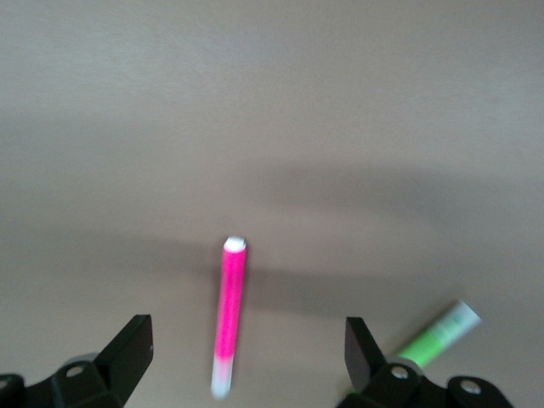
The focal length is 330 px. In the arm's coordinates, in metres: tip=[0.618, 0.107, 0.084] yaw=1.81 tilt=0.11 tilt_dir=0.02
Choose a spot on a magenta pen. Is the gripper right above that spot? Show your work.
Magenta pen: pixel (233, 263)
Going straight down, the gripper lands at: (261, 260)
Error right in the picture ≈ -0.019 m
Error up in the picture ≈ 0.001 m
Picture right, in the arm's axes = (cos(yaw), sin(yaw)) = (cos(1.81), sin(1.81)) = (-0.237, 0.972)
Picture up, in the arm's axes = (-sin(yaw), cos(yaw)) = (-0.972, -0.237)
Move = error right × picture right + error up × picture up = -0.019 × (-0.237, 0.972) + 0.001 × (-0.972, -0.237) = (0.004, -0.019) m
Target = tip + move = (0.618, 0.107) + (0.004, -0.019) = (0.622, 0.088) m
Length of the move = √(0.004² + (-0.019)²) = 0.019 m
Lined up (within 0.02 m)? 0.019 < 0.02, so yes
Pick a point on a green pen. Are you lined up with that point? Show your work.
Green pen: pixel (460, 319)
Going straight down, the gripper lands at: (261, 260)
Error right in the picture ≈ 0.150 m
Error up in the picture ≈ -0.047 m
Picture right, in the arm's axes = (cos(yaw), sin(yaw)) = (cos(1.81), sin(1.81)) = (-0.237, 0.972)
Picture up, in the arm's axes = (-sin(yaw), cos(yaw)) = (-0.972, -0.237)
Move = error right × picture right + error up × picture up = 0.150 × (-0.237, 0.972) + (-0.047) × (-0.972, -0.237) = (0.010, 0.157) m
Target = tip + move = (0.618, 0.107) + (0.010, 0.157) = (0.628, 0.264) m
Length of the move = √(0.010² + 0.157²) = 0.157 m
Lined up (within 0.02 m)? 0.157 ≥ 0.02, so no
